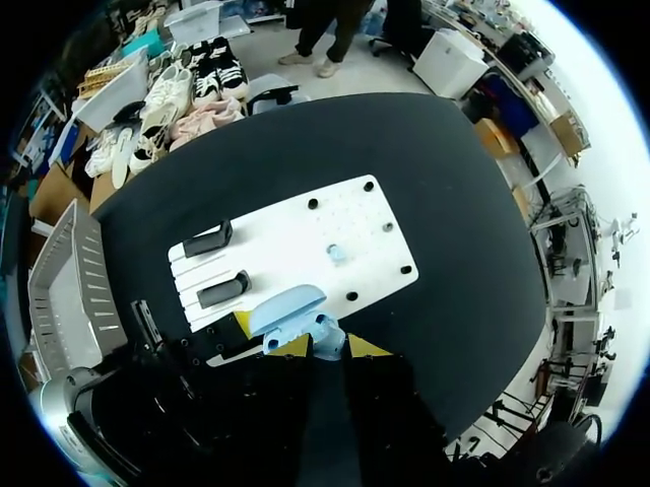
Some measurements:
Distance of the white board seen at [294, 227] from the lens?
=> approximately 25.4 centimeters
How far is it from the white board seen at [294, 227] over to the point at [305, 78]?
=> approximately 169.5 centimeters
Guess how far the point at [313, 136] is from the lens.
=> approximately 29.0 centimeters
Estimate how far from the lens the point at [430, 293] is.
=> approximately 28.2 centimeters
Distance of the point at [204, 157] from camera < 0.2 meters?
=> no
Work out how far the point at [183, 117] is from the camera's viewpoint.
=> approximately 49.1 centimeters
